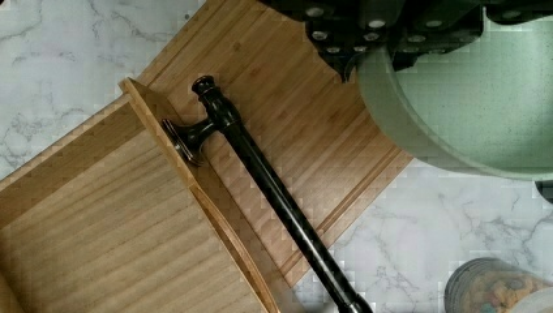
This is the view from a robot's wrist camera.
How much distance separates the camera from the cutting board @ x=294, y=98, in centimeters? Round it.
46 cm.
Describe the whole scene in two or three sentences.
A wooden drawer or tray with a shiny black bar handle sits over a flat wooden board on a white and grey marble-patterned surface. A pale green round container is at the upper right, with black gripper parts at the top edge beside it. At the lower right is part of a clear container with small orange and tan pieces inside.
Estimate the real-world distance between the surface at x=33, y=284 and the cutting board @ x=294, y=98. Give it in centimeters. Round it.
36 cm.
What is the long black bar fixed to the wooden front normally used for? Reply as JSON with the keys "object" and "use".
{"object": "handle", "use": "gripping to pull or carry the wooden piece it is attached to"}
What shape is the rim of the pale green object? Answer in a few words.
Round, curved like a circle
